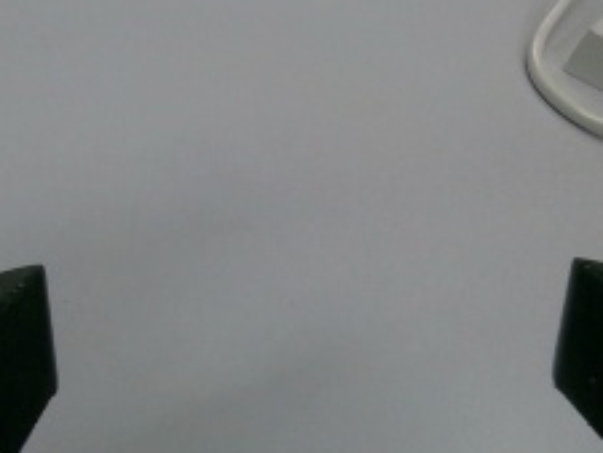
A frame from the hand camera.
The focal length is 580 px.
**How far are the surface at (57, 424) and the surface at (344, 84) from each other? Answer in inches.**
approx. 7.5 inches

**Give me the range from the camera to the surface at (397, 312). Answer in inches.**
approx. 7.5 inches

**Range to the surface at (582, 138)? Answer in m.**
approx. 0.280 meters

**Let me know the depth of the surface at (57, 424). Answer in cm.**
approx. 14.2 centimeters

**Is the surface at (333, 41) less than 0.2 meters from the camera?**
no

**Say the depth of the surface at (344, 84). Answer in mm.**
approx. 271 millimeters

